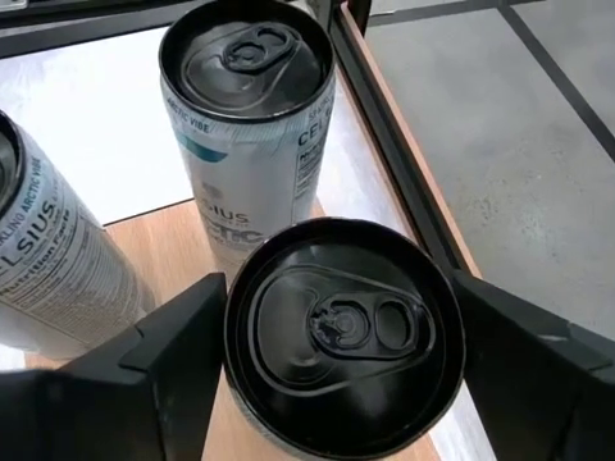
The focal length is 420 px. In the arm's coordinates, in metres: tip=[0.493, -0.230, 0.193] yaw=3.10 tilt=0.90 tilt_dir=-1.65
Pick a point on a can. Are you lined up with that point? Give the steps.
Can: pixel (10, 269)
Where the gripper would land if lowered straight down: (340, 302)
Gap right in the image ~ -0.088 m
Gap up in the image ~ 0.007 m
Image right, in the arm's axes = (cos(yaw), sin(yaw)) = (cos(3.10), sin(3.10)) = (-0.999, 0.042)
Image up, in the arm's axes = (-sin(yaw), cos(yaw)) = (-0.042, -0.999)
Move = gap right * image right + gap up * image up = -0.088 * (-0.999, 0.042) + 0.007 * (-0.042, -0.999) = (0.088, -0.011) m
Target = tip + move = (0.493, -0.230) + (0.088, -0.011) = (0.581, -0.241) m
Length of the move = sqrt(0.088**2 + (-0.011)**2) = 0.089 m
Lined up (within 0.02 m)? 0.089 >= 0.02, so no
